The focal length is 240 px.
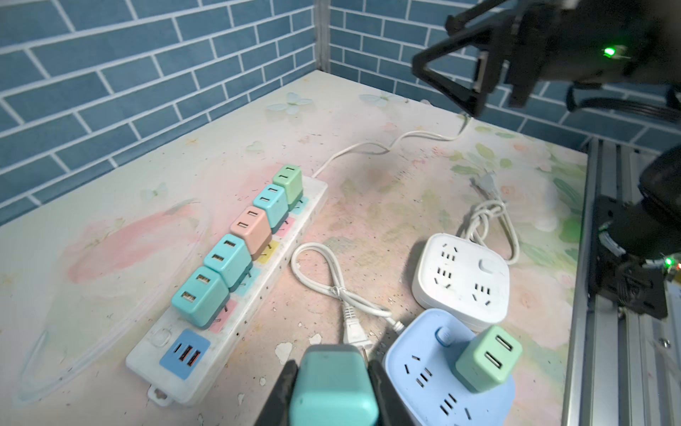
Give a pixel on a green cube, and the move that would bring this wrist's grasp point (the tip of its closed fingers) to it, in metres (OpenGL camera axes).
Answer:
[488,359], offset (0.126, -0.043, -0.095)

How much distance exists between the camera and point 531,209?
39.5 centimetres

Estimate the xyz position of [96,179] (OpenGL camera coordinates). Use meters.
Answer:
(-0.455, 0.098, -0.462)

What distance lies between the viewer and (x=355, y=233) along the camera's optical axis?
36.0 cm

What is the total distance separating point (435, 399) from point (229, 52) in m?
0.713

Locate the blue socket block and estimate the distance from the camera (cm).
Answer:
[416,380], 21.9 cm

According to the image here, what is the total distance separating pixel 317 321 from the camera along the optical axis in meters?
0.281

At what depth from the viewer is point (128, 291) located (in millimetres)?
303

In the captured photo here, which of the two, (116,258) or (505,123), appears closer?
(116,258)

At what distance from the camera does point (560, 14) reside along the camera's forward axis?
17.8cm

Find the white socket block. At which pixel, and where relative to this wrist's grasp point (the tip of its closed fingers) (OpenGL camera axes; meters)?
[464, 280], offset (0.157, -0.002, -0.185)

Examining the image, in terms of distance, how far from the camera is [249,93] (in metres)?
0.644

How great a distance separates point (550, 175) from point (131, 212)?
0.741 metres

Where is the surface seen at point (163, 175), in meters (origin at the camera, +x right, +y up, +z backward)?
(-0.308, 0.099, -0.438)

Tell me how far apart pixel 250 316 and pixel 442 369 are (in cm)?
20.3

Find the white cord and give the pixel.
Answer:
[352, 328]

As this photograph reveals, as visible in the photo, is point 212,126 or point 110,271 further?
point 212,126

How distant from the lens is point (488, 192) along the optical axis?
0.409 meters

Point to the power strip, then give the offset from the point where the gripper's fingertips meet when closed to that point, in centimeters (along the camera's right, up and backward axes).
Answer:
(254,306), offset (-8.6, -2.7, -17.6)

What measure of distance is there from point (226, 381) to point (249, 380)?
24 mm

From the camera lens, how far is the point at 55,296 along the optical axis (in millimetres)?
298

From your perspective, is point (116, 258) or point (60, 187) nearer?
point (116, 258)

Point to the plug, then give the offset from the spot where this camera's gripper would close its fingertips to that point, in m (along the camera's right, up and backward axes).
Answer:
(333, 394), offset (0.002, 0.007, 0.025)
